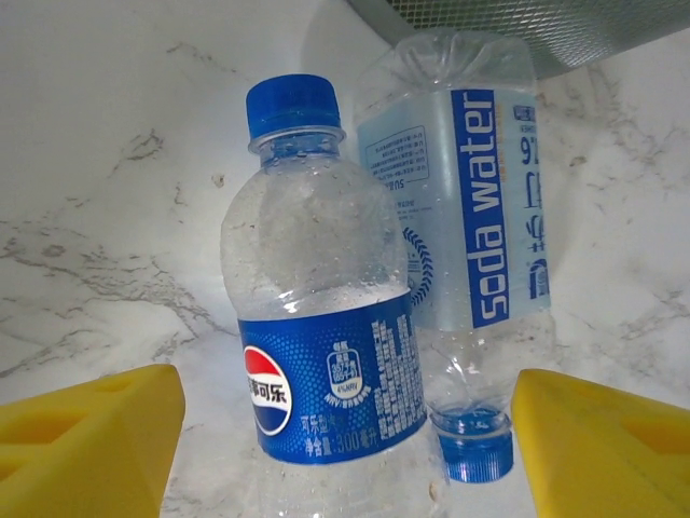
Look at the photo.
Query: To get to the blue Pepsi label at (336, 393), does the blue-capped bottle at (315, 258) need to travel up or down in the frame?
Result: down
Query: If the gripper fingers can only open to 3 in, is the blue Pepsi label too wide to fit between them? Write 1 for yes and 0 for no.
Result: 0
